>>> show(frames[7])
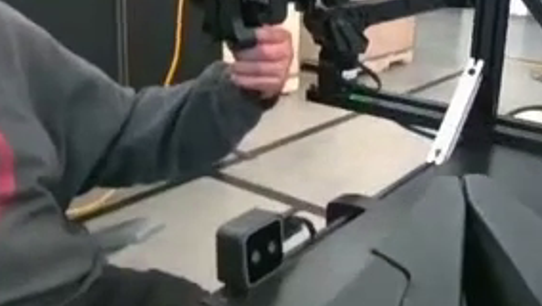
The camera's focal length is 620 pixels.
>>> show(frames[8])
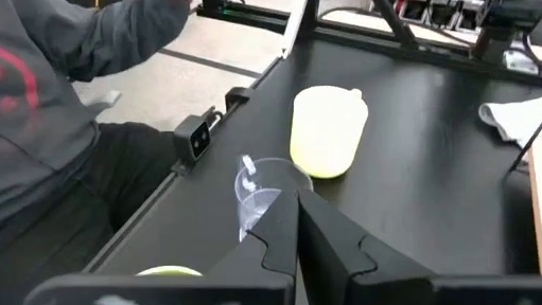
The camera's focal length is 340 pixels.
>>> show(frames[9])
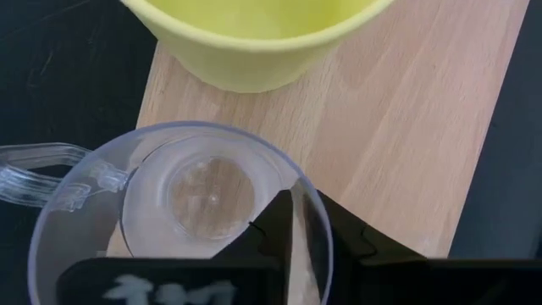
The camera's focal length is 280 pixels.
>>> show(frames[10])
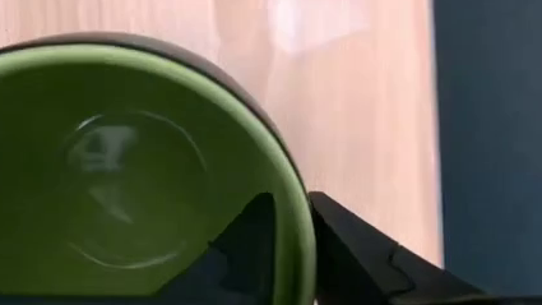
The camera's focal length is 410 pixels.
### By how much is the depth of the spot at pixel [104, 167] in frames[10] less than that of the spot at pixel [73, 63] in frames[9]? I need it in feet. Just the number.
0.1

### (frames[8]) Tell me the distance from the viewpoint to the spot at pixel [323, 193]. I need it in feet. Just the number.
1.4

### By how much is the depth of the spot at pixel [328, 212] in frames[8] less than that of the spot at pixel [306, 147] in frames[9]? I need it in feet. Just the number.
0.2

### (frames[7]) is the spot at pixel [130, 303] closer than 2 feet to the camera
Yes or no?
No

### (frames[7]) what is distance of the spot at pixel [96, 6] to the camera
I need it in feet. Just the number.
7.9

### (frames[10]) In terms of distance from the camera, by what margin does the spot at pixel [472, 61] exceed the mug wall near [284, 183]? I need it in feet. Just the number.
0.5

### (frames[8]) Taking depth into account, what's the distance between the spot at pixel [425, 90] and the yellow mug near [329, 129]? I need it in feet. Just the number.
1.0

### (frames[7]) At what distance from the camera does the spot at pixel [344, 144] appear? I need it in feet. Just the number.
10.4

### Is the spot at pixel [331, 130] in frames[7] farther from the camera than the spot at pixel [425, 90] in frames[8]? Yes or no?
Yes

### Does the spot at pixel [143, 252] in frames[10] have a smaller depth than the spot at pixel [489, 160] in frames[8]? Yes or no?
Yes

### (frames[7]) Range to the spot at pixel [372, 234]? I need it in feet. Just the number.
1.8

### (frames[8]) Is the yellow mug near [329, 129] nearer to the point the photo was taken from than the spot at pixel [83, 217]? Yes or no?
Yes

